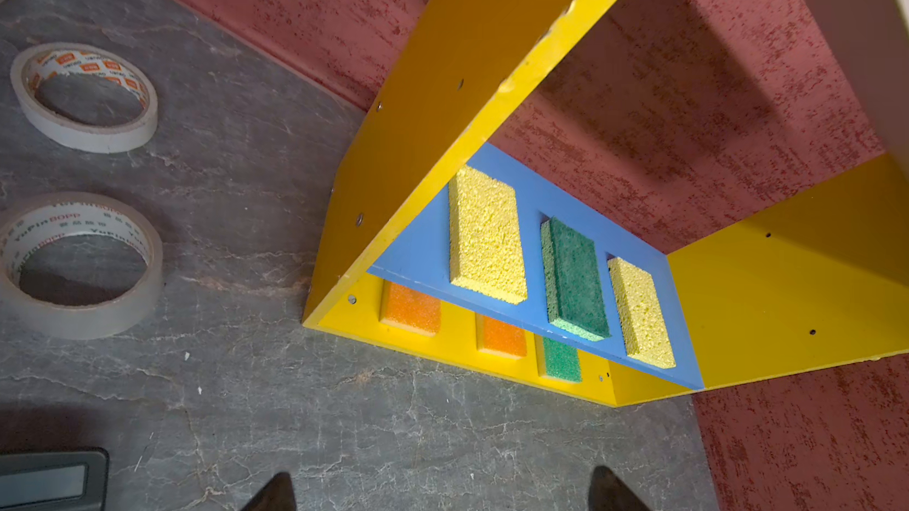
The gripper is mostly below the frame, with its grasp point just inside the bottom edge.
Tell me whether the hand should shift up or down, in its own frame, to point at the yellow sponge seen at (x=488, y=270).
For pointing at the yellow sponge seen at (x=488, y=270), the required vertical shift in the gripper frame is down.
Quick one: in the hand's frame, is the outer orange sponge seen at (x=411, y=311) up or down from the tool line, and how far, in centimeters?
In the gripper's frame, the vertical correction needed to align with the outer orange sponge seen at (x=411, y=311) is 13.0 centimetres down.
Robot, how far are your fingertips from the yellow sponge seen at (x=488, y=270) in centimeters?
The yellow sponge seen at (x=488, y=270) is 23.7 centimetres away.
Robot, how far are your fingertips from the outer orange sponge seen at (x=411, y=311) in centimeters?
The outer orange sponge seen at (x=411, y=311) is 32.4 centimetres away.
